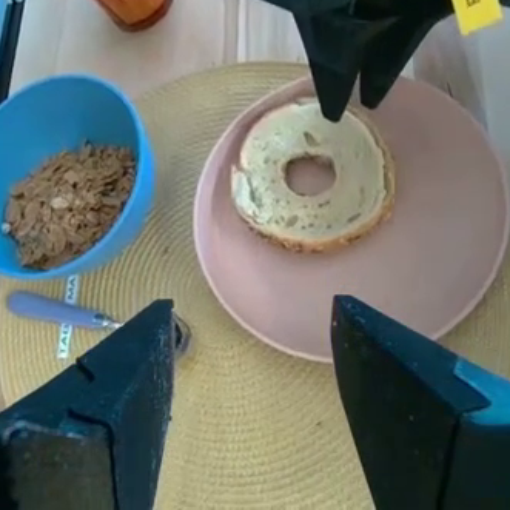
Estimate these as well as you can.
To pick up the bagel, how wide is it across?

4.1 inches

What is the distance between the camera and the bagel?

12.8 inches

